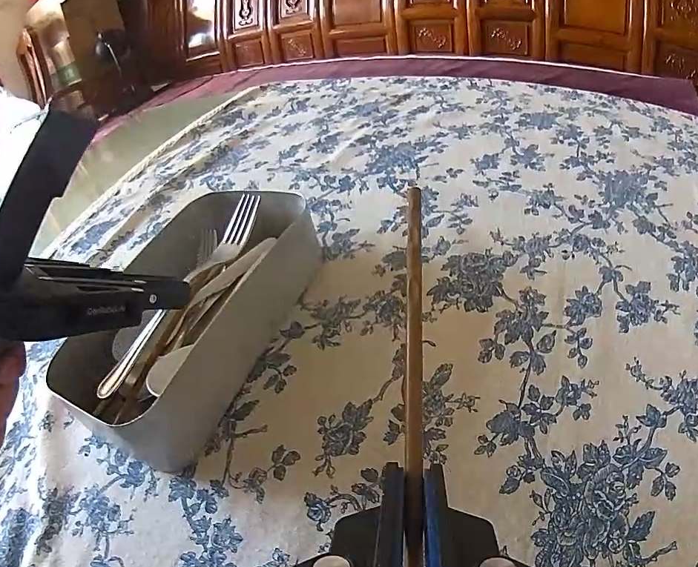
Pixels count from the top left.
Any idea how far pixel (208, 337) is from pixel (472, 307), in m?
Around 0.164 meters.
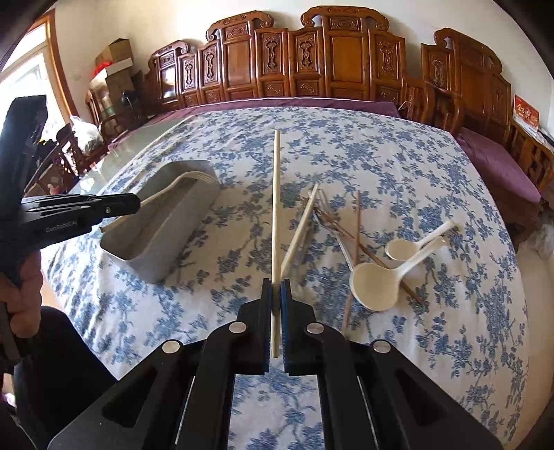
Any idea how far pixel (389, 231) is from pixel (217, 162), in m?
Around 0.357 meters.
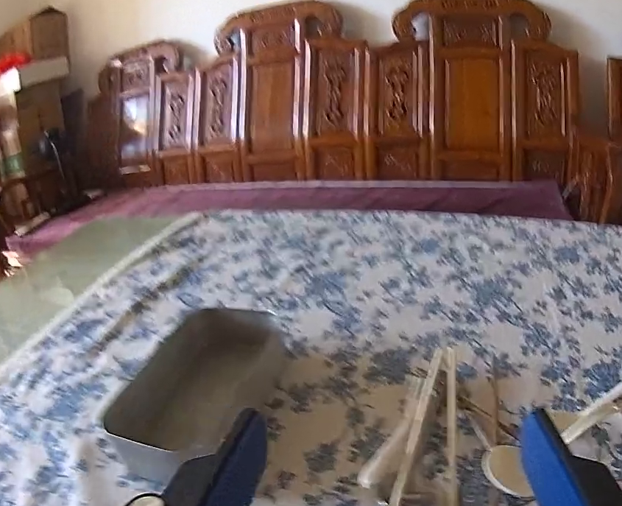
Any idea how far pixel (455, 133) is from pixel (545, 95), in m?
Around 0.325 meters.
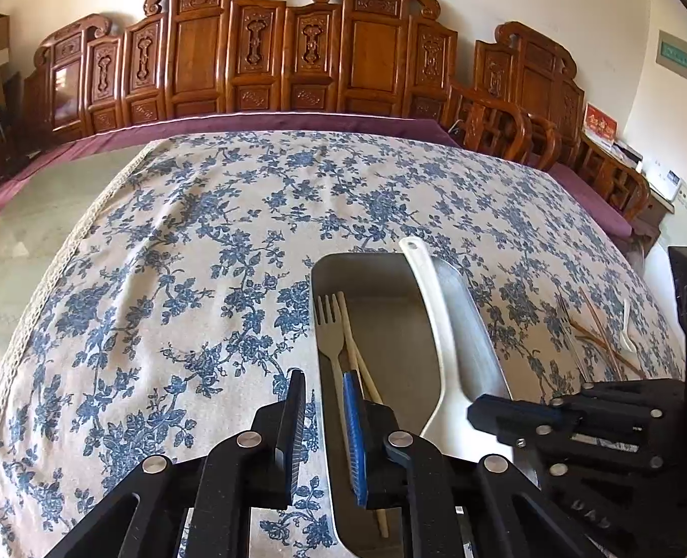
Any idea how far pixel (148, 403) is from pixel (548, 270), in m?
Around 0.475 meters.
